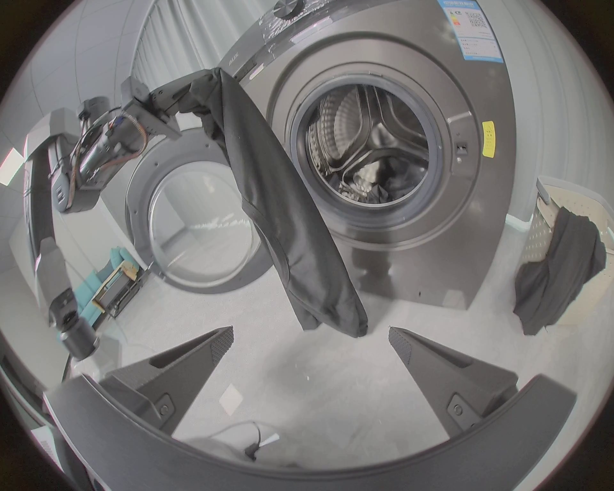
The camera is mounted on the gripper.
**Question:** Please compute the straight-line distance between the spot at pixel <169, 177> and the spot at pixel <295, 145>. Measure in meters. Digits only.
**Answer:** 0.309

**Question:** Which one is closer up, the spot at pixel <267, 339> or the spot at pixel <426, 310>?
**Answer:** spot at pixel <426, 310>

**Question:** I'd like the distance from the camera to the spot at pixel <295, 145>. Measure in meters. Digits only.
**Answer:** 0.354

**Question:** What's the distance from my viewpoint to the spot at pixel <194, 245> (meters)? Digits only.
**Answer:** 0.400

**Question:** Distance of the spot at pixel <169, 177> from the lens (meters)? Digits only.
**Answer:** 0.304

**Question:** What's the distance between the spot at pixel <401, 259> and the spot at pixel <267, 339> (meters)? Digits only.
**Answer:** 0.554

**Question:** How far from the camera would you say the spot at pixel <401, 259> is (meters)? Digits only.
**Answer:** 0.400

